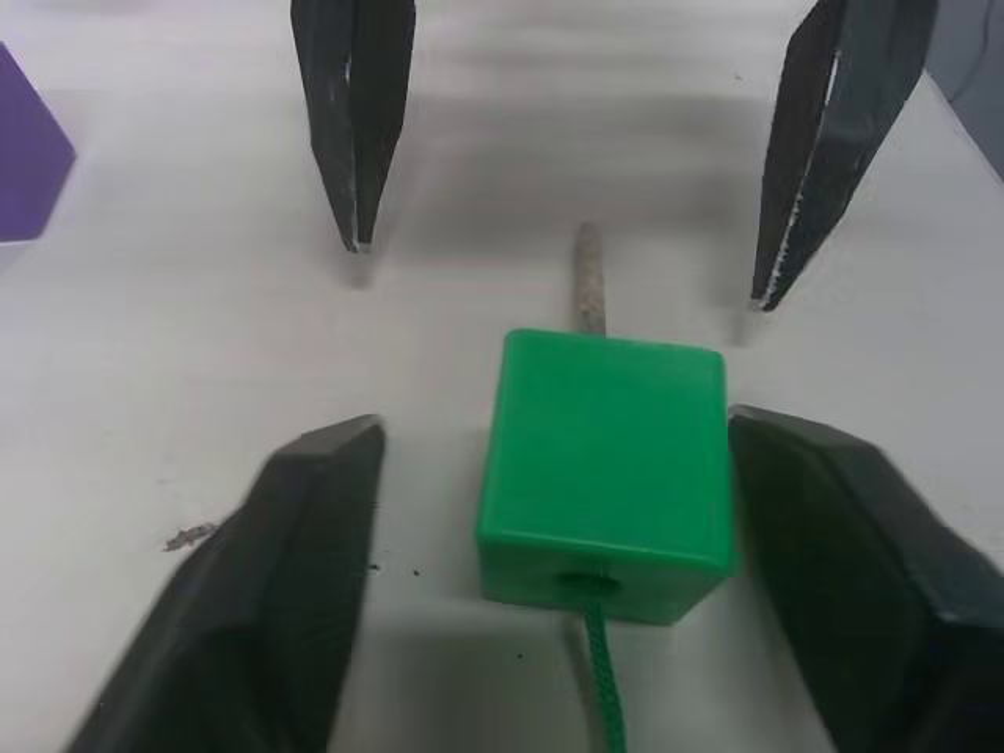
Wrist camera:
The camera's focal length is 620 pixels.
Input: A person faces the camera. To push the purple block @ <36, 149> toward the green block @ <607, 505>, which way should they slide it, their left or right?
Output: left
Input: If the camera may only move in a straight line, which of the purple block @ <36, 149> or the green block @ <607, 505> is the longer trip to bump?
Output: the purple block
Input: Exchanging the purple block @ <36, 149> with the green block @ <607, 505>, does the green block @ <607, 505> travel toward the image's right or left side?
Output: left
